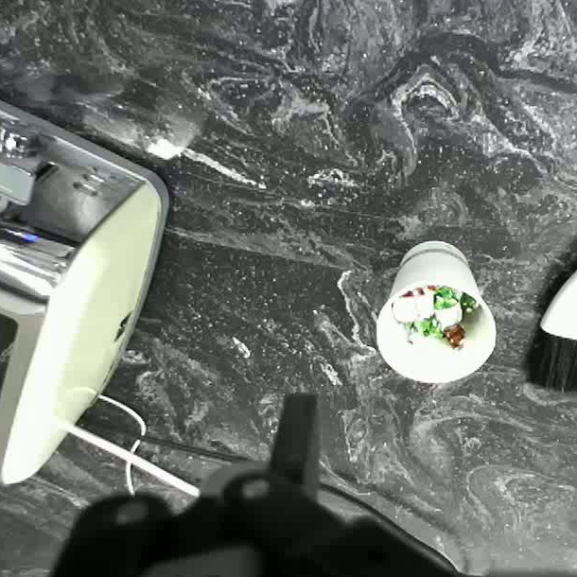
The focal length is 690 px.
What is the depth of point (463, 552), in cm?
78.3
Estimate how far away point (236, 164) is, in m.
0.572
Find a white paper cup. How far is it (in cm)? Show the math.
Position in the image: (428, 362)
Opposite edges: (402, 260), (457, 379)
Apparent span = √((457 − 402)² + (379 − 260)²) = 131 px
Actual span ≈ 10.7 cm
Depth = focal length × actual span / apparent span = 690 × 10.7 / 131 = 56.4 cm
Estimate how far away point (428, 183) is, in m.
0.574
